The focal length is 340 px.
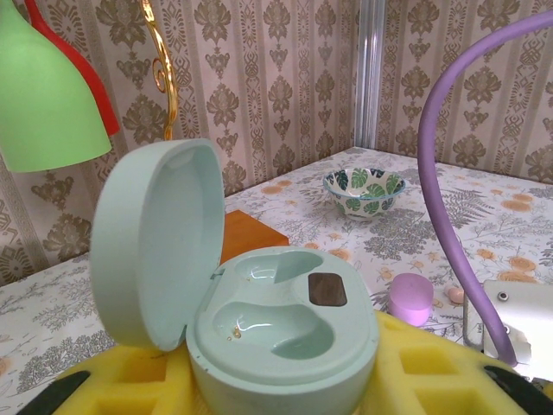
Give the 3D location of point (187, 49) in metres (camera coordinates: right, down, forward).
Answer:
(-0.140, -0.242, 0.512)

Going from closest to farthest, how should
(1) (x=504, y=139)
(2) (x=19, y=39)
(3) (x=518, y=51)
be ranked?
(2) (x=19, y=39) → (3) (x=518, y=51) → (1) (x=504, y=139)

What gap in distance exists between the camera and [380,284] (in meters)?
0.380

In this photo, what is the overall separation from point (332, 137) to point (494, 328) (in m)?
0.719

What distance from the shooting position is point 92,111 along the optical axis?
293mm

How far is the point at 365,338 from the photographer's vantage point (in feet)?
0.205

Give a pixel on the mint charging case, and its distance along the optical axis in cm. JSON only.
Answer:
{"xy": [281, 334], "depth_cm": 7.0}

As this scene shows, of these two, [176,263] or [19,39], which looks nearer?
[176,263]

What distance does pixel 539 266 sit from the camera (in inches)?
15.59

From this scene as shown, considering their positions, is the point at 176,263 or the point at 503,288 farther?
the point at 503,288

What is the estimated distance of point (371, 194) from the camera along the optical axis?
22.01 inches

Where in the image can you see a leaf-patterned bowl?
(365,191)

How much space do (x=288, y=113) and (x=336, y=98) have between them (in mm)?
166

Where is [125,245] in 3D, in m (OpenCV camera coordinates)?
(-0.022, 0.006, 0.049)

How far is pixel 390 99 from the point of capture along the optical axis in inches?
32.53

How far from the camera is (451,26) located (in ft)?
2.232

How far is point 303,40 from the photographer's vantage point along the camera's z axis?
0.675 m

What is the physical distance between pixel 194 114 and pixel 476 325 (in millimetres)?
490

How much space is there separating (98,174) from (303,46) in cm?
46.4
